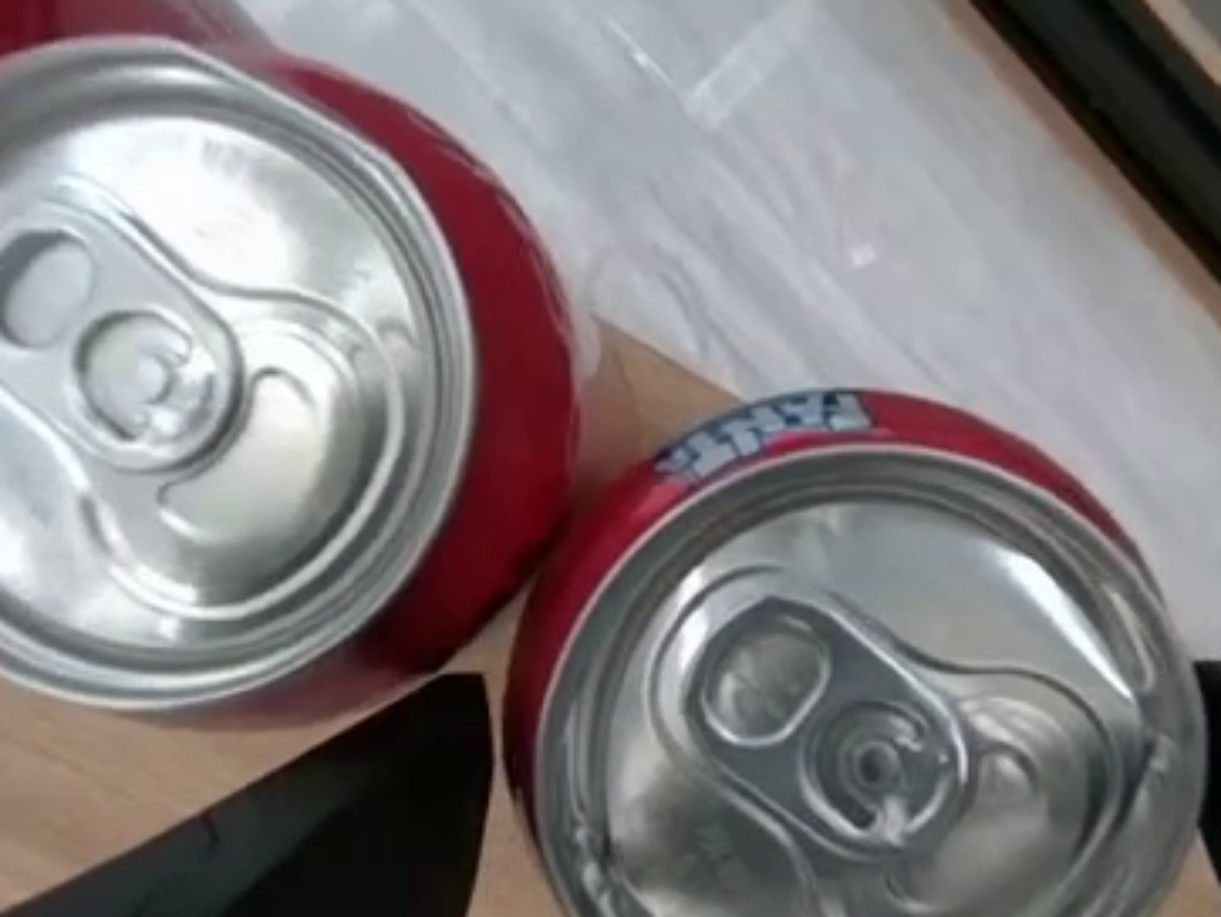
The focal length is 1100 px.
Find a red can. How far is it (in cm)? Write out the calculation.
Location: (197, 372)
Edges: (156, 709), (230, 66)
Apparent size = √((230 − 156)² + (709 − 66)²) = 647 px
Actual size ≈ 5.4 cm
Depth = focal length × actual size ÷ apparent size = 1100 × 5.4 ÷ 647 = 9.2 cm
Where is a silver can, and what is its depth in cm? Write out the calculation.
Location: (855, 709)
Edges: (551, 880), (1148, 582)
Apparent size = √((1148 − 551)² + (880 − 582)²) = 667 px
Actual size ≈ 5.6 cm
Depth = focal length × actual size ÷ apparent size = 1100 × 5.6 ÷ 667 = 9.2 cm
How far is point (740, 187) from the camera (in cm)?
25.7
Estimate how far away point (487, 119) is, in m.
0.256
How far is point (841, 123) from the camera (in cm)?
25.7
